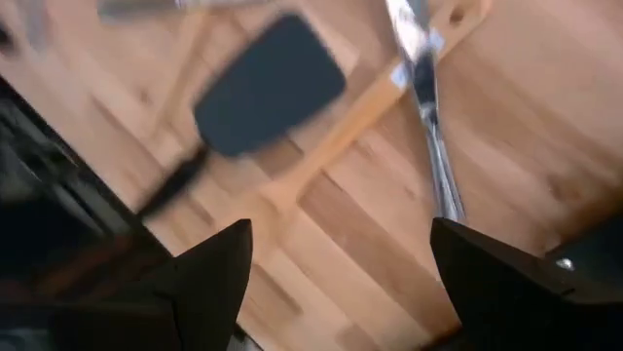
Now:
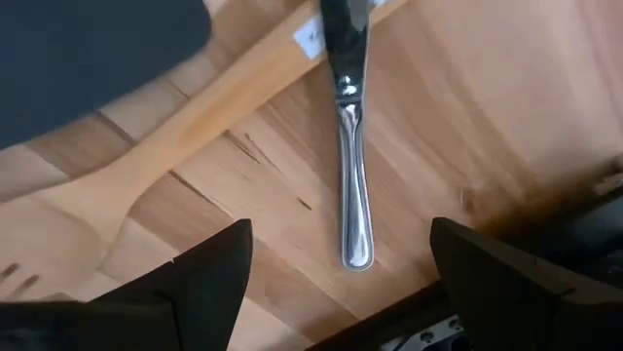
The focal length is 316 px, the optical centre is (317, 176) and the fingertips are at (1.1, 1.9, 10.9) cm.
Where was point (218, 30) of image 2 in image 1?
[350, 85]
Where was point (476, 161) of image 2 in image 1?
[552, 149]
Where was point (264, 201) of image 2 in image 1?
[380, 191]
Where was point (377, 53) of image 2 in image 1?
[446, 81]
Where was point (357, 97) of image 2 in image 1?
[431, 106]
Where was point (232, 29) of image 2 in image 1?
[356, 82]
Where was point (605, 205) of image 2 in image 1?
out of view
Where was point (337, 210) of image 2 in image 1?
[435, 197]
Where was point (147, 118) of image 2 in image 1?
[312, 140]
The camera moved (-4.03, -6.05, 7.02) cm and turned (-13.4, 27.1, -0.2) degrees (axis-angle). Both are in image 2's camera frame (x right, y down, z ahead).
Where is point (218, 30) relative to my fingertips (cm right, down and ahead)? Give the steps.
In image 1: (350, 85)
Lens distortion: small
Without the rotation = (350, 85) rotated by (13.4, -27.1, 0.2) degrees = (190, -14)
Disparity in y = -14 - 30 = -44 px
Pixels from centre = -14 - 176 = -190 px
Depth = (focal length * move down - pixels from centre * move ahead) / disparity = (316 * (-6.05) - (-190) * 7.02) / (-44) = (-1911.8 - (-1333.8)) / (-44) = -578 / (-44) = 13.1 cm
Right of the camera = (x - centre x) * depth / focal length = (218 - 317) * 13.1 / 316 = -4.1 cm
Down from the camera = (y - centre y) * depth / focal length = (30 - 176) * 13.1 / 316 = -6.1 cm
From the fingertips = (right, down, depth) - fingertips = (-4.1, -6.1, 13.1) - (1.1, 1.9, 10.9) = (-5.2, -8.0, 2.2) cm
Between the fingers? no
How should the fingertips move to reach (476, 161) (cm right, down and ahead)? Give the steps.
In image 1: (552, 149)
Lens distortion: small
Without the rotation = (552, 149) rotated by (13.4, -27.1, 0.2) degrees = (375, 84)
Disparity in x = 375 - 476 = -101 px
Pixels from centre = 375 - 317 = 58 px
Depth = (focal length * move right - pixels from centre * move ahead) / disparity = (316 * (-4.03) - 58 * 7.02) / (-101) = (-1273.48 - 407.16) / (-101) = -1680.64 / (-101) = 16.6 cm
Right of the camera = (x - centre x) * depth / focal length = (476 - 317) * 16.6 / 316 = 8.4 cm
Down from the camera = (y - centre y) * depth / focal length = (161 - 176) * 16.6 / 316 = -0.8 cm
From the fingertips = (right, down, depth) - fingertips = (8.4, -0.8, 16.6) - (1.1, 1.9, 10.9) = (7.3, -2.7, 5.7) cm
Between the fingers? no
